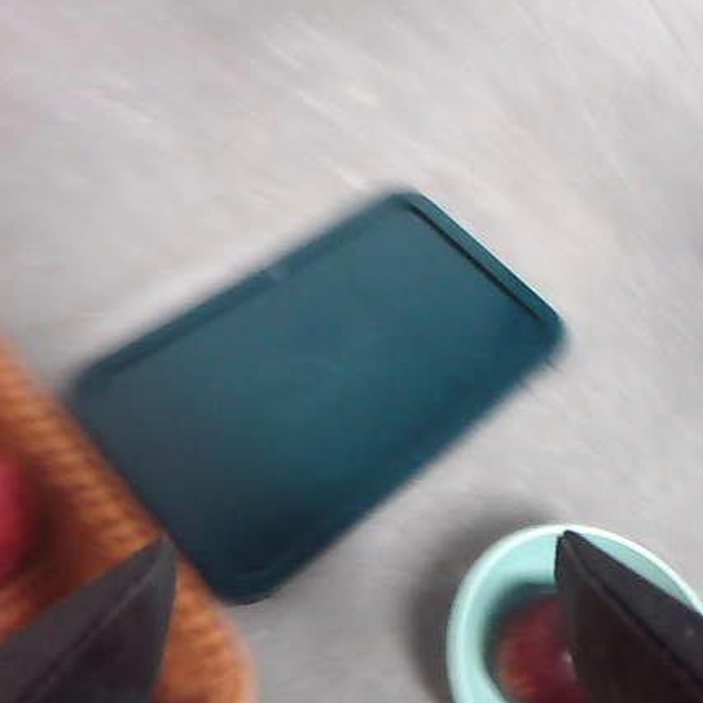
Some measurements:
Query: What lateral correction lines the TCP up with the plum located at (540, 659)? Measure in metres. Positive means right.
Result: 0.072
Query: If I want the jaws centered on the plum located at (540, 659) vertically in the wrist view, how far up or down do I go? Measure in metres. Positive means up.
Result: -0.153
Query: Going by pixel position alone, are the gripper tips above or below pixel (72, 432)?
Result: below
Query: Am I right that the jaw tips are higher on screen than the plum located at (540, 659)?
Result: yes
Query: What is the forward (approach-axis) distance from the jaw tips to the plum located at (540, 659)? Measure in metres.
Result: 0.151
